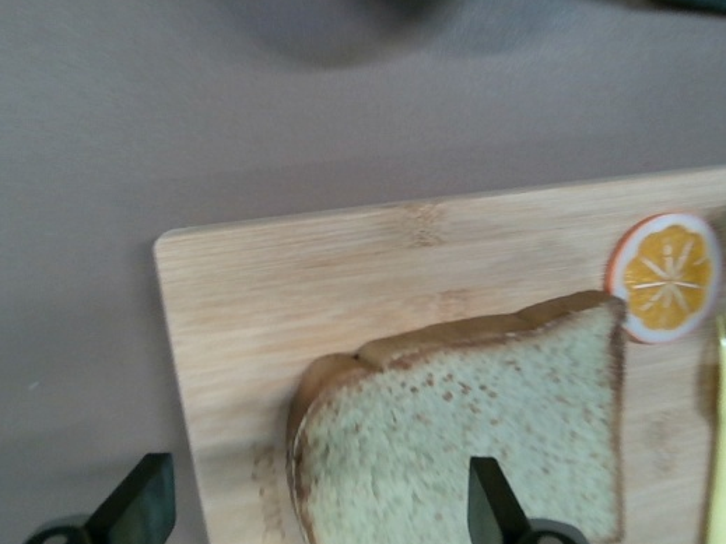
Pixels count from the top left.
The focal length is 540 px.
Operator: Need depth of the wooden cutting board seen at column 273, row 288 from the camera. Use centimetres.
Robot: 20.4 cm
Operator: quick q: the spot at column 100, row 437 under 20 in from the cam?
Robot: yes
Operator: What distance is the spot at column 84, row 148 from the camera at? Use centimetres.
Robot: 19.2 cm
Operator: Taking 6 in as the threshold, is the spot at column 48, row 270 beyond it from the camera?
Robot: yes
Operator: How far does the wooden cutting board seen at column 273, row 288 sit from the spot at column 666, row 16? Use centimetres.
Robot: 20.3 cm
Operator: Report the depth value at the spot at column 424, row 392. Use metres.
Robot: 0.208 m
